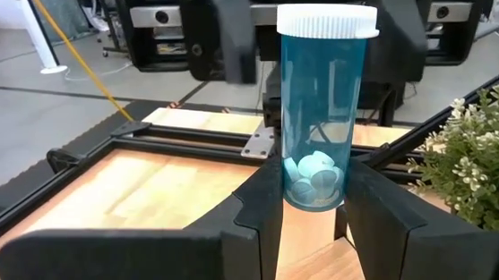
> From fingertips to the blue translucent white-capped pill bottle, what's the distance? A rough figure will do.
Approximately 32 millimeters.
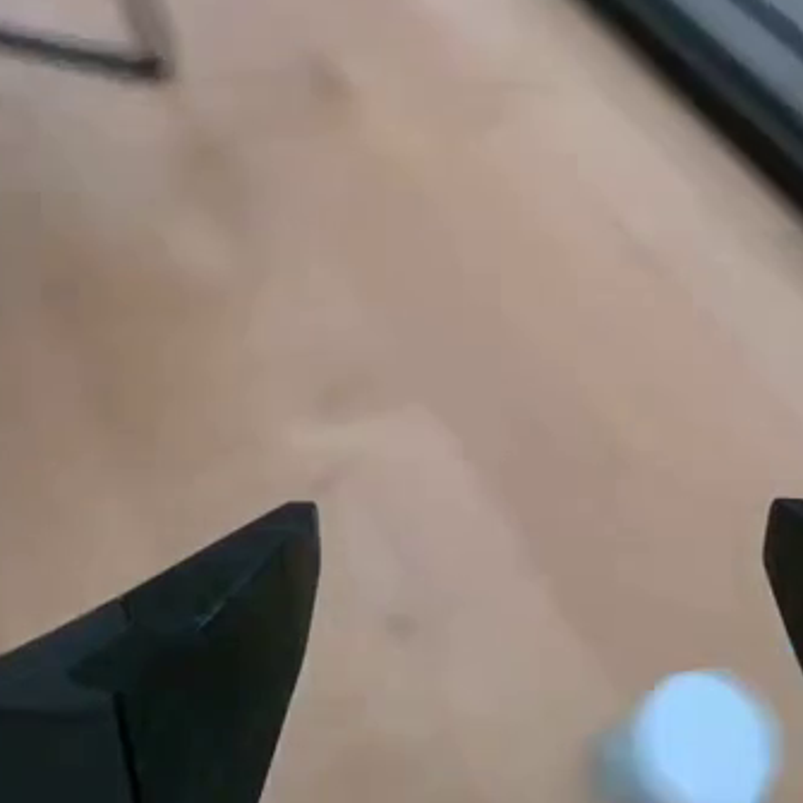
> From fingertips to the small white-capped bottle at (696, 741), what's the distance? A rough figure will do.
Approximately 61 millimeters.
